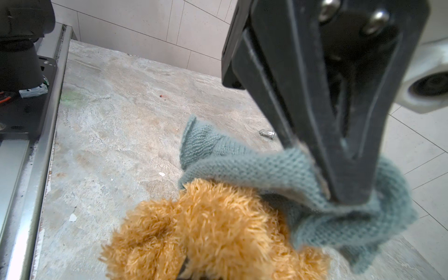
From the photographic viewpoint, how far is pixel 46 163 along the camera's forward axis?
7.70 inches

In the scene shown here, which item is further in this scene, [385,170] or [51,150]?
[51,150]

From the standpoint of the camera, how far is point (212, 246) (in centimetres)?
6.7

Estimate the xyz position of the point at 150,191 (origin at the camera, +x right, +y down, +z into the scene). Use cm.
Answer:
(-9.3, 5.5, 22.7)

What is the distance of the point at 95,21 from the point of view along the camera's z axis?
0.45m

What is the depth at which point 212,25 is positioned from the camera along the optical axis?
58.3 cm

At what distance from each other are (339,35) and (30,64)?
1.166 feet

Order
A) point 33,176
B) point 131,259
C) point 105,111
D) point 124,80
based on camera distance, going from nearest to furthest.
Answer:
1. point 131,259
2. point 33,176
3. point 105,111
4. point 124,80

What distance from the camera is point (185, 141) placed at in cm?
9.7

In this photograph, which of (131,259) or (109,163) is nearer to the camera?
(131,259)

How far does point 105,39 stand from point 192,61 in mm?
288

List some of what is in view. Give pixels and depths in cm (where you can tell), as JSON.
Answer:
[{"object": "garment", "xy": [242, 164]}, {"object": "fur", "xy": [212, 230], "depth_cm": 6.9}]

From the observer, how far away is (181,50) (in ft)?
1.96

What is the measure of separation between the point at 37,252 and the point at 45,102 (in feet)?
0.67

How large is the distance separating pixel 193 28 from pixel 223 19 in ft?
0.40

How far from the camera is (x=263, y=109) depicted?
0.241 ft

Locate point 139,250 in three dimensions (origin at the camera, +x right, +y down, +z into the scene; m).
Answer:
(-0.043, 0.053, 0.089)

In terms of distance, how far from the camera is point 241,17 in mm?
79
